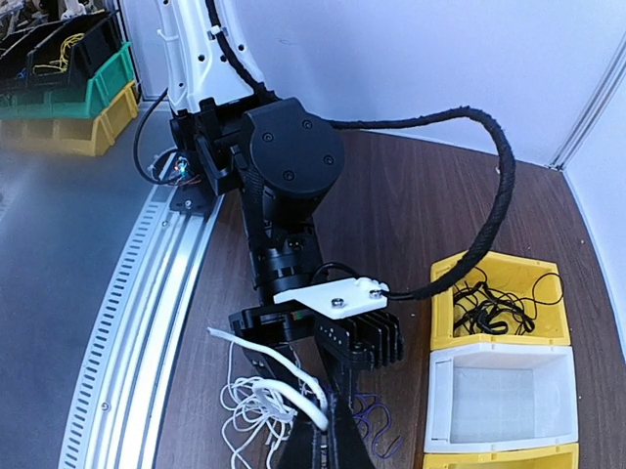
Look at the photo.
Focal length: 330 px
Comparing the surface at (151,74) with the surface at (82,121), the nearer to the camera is the surface at (82,121).
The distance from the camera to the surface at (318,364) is 368 millimeters.
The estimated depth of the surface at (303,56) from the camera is 565 millimeters.
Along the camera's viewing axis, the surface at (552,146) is 645 millimeters out.
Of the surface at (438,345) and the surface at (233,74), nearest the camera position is the surface at (233,74).
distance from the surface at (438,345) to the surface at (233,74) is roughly 350 millimeters
